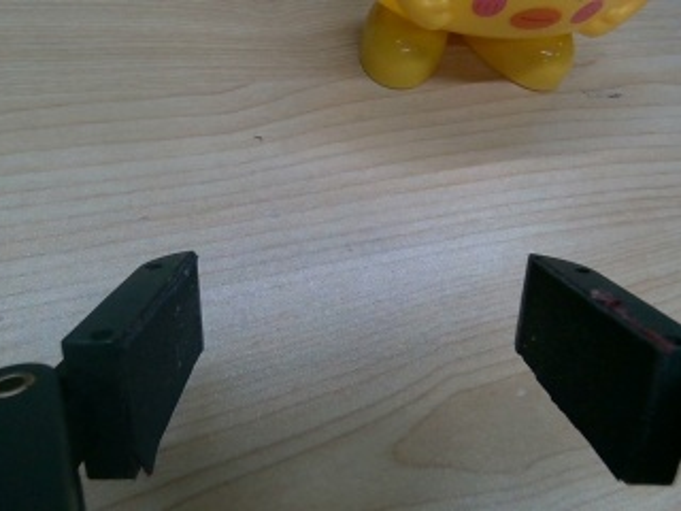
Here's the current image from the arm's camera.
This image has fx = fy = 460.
1. Range to the point at <88, 147>? Measure in cm. Roughly is fine. Just the number.
14
2. Range to the point at <335, 120>? Measure in cm. Roughly is fine. Just the number.
16
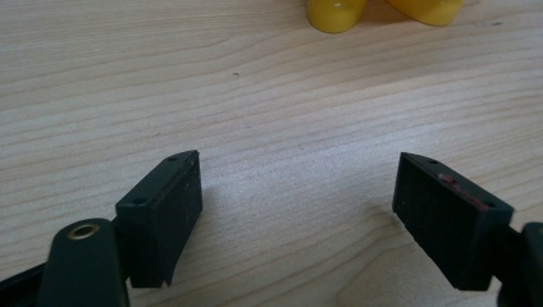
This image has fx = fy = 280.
3. Range to the point at <296, 178>? Measure in cm. Roughly is fine. Just the number.
11
4. Range to the point at <26, 64>? Measure in cm. Roughly is fine. Just the number.
13
